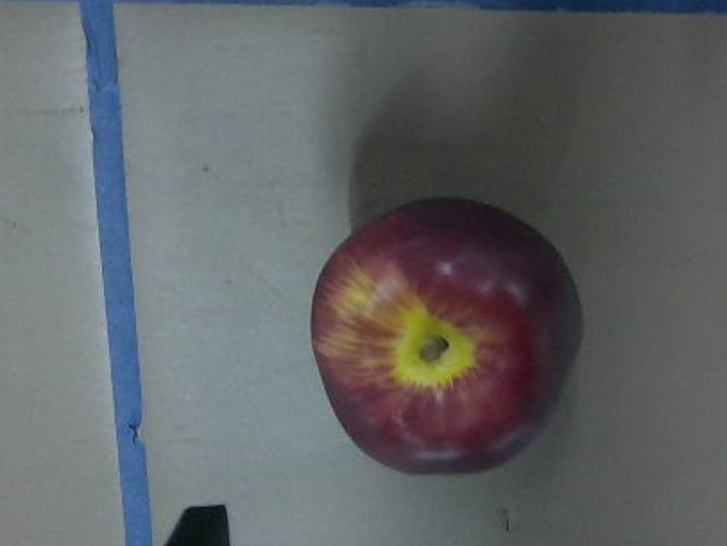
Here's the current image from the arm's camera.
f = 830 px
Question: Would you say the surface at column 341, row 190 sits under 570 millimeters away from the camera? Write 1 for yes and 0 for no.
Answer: 1

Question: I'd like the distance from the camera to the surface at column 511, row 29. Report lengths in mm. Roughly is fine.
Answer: About 256 millimeters.

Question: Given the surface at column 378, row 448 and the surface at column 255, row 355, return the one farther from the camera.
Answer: The surface at column 255, row 355.

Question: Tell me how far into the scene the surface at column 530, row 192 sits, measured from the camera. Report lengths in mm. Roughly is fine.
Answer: About 275 millimeters.

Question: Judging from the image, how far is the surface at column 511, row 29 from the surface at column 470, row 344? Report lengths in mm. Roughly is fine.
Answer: About 107 millimeters.

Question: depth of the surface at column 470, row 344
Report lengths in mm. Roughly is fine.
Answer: About 213 millimeters.

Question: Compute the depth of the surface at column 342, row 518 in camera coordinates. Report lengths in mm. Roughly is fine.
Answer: About 322 millimeters.

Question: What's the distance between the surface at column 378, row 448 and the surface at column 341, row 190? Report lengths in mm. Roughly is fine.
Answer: About 92 millimeters.

